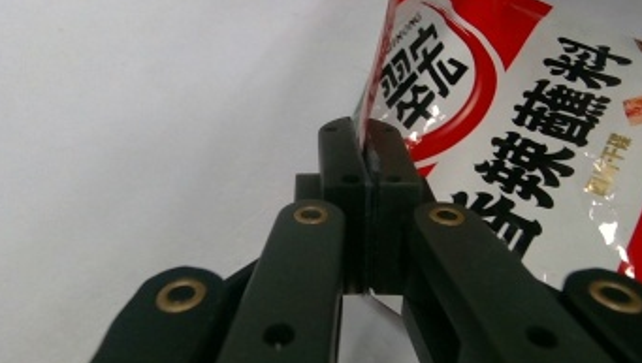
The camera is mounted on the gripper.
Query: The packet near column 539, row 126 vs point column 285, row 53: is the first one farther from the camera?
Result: No.
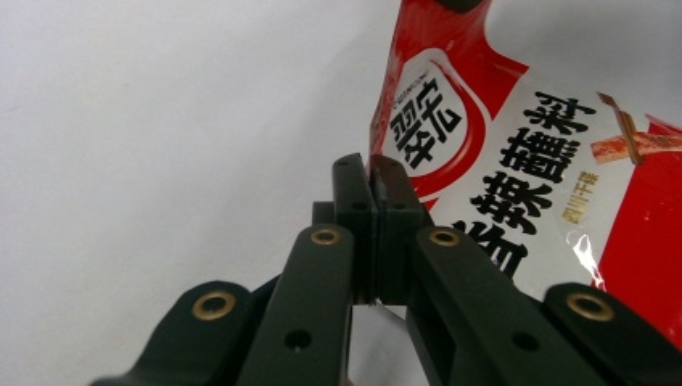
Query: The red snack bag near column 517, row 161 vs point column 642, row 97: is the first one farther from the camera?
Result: No.
